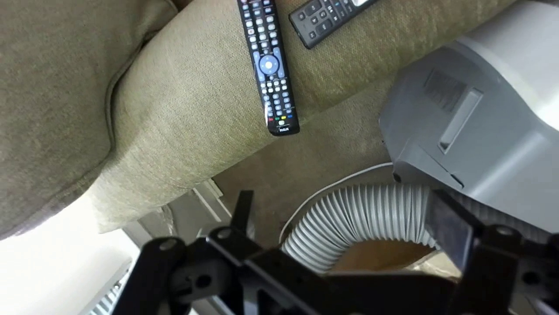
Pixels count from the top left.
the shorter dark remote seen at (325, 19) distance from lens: 16 in.
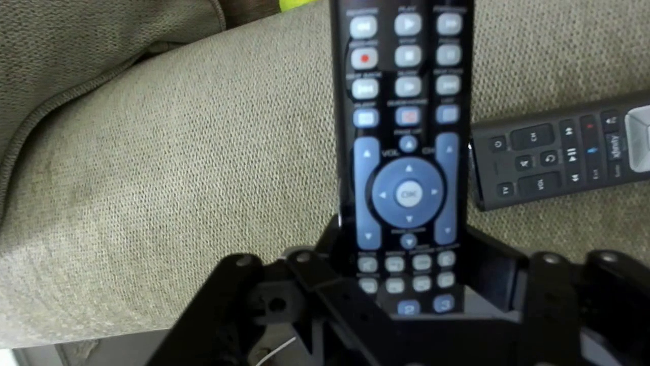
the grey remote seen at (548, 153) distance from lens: 8 in.
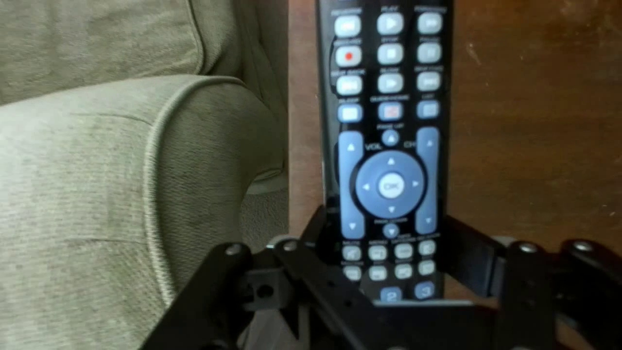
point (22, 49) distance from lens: 20 in.
